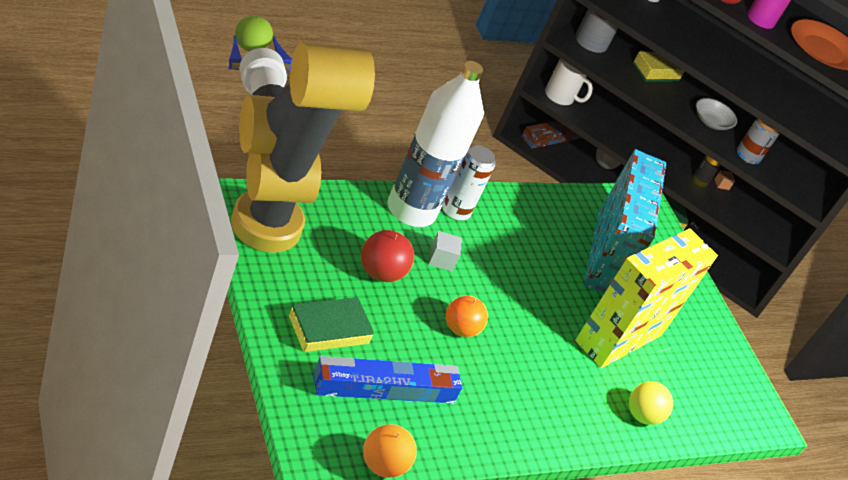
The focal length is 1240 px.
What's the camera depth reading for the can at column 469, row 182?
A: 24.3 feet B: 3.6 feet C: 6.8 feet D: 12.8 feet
C: 6.8 feet
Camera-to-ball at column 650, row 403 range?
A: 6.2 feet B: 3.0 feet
A: 6.2 feet
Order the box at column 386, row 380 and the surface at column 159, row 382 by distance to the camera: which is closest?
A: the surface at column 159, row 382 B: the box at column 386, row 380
A: the surface at column 159, row 382
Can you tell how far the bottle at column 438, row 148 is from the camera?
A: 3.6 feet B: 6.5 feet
B: 6.5 feet
